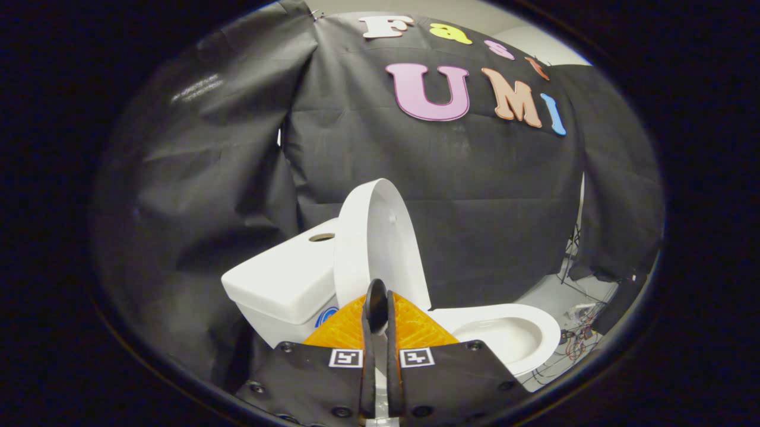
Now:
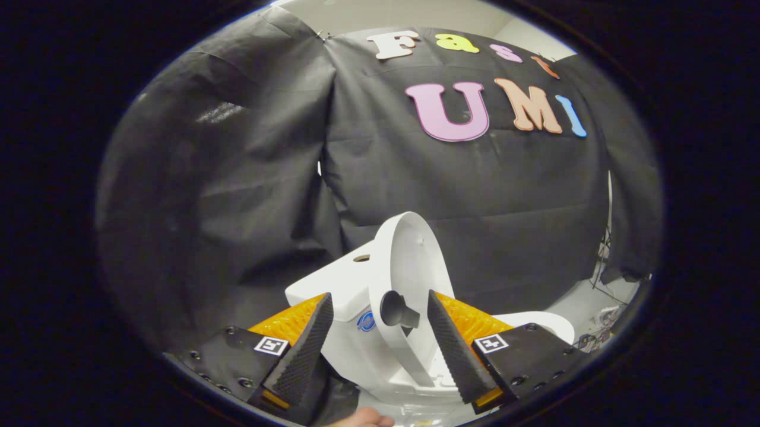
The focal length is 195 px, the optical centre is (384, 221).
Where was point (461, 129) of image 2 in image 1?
[439, 109]
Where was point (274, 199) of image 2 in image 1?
[223, 166]
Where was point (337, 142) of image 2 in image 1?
[303, 111]
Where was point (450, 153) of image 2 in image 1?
[424, 132]
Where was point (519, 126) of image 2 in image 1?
[500, 114]
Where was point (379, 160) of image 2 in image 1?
[345, 133]
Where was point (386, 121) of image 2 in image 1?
[359, 94]
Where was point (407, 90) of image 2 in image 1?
[388, 67]
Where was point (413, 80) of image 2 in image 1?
[396, 59]
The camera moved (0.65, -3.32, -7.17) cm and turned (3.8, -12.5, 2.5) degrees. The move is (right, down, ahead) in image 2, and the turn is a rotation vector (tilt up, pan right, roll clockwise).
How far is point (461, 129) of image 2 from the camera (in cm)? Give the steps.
Match in image 1: (439, 109)
Lens distortion: too large to triangulate
Estimated depth ≈ 59.4 cm
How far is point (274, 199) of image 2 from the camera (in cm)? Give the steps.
Match in image 1: (223, 166)
Lens distortion: too large to triangulate
Estimated depth ≈ 42.2 cm
